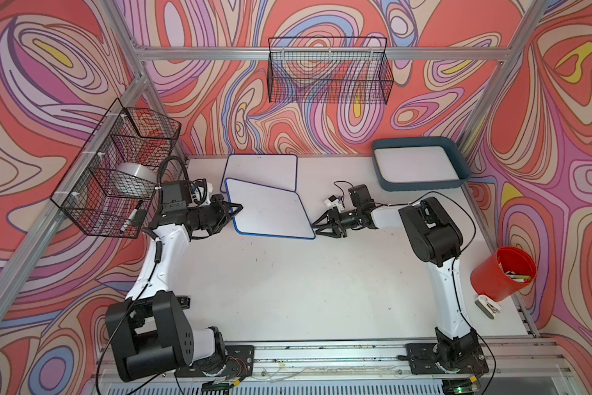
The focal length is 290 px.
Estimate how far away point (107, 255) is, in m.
0.81
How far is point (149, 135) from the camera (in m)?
1.00
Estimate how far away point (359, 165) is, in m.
1.22
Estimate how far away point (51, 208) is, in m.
0.61
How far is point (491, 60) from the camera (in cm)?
93.4
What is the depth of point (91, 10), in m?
0.75
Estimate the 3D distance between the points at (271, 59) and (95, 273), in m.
0.79
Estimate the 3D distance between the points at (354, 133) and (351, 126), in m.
0.04
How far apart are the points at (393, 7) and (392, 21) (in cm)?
3.9
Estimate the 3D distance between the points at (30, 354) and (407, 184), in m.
1.13
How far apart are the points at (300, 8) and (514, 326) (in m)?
1.11
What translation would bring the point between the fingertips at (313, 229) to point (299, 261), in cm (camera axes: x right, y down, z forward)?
-4.8, 9.9, -4.3
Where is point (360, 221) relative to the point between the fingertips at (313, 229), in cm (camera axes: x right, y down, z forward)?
14.0, -4.1, -10.3
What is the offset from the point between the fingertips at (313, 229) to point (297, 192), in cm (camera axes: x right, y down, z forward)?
-6.0, -12.3, 12.1
